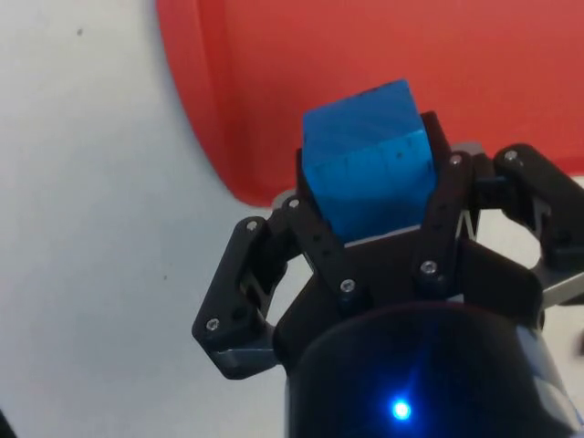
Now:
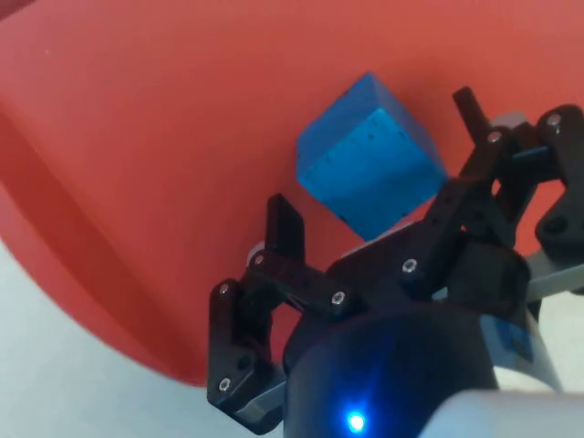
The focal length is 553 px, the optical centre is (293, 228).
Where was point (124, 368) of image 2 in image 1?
[173, 169]
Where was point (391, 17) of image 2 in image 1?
out of view
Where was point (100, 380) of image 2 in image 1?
[142, 176]
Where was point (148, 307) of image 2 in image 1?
[236, 102]
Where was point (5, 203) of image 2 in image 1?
out of view
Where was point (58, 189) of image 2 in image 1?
out of view
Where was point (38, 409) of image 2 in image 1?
[59, 193]
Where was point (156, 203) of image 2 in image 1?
out of view
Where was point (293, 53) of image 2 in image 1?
out of view
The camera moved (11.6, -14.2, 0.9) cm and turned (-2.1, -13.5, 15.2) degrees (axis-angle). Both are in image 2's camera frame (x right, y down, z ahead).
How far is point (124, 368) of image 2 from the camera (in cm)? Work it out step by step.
Match in image 1: (173, 169)
Lens distortion: small
Corrected for the turn = (173, 169) rotated by (2.1, 13.5, -15.2) degrees = (290, 166)
Shift in y = 166 − 368 = -202 px
Pixels from centre = 166 − 228 = -62 px
Depth = (focal length × move down − pixels from centre × move ahead) / shift = (553 × (-14.2) − (-62) × 0.9) / (-202) = (-7852.6 − (-55.8)) / (-202) = -7796.8 / (-202) = 38.6 cm
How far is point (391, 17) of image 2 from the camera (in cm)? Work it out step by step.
Match in image 1: out of view, so can't triangulate
Depth ≈ 25.5 cm
